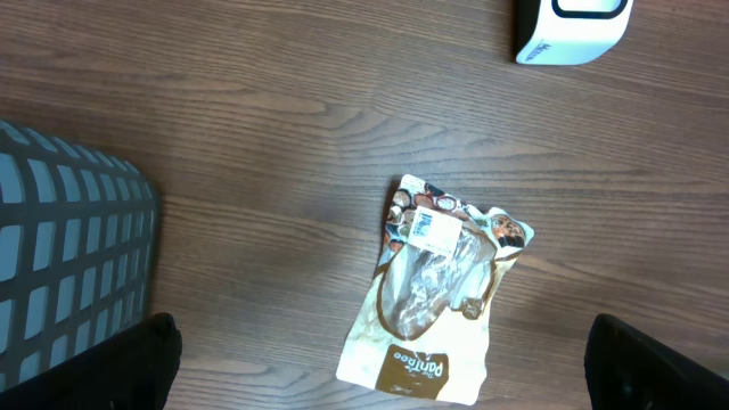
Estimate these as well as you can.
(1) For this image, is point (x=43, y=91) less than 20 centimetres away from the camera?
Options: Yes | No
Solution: No
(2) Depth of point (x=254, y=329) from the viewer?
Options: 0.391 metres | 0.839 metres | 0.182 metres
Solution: 0.391 metres
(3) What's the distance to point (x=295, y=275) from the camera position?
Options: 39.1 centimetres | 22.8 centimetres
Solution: 39.1 centimetres
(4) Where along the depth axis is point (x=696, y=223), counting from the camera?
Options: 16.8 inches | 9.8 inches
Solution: 16.8 inches
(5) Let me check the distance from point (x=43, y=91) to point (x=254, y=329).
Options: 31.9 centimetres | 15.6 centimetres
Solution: 31.9 centimetres
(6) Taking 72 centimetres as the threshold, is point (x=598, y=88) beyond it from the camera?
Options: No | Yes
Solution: No
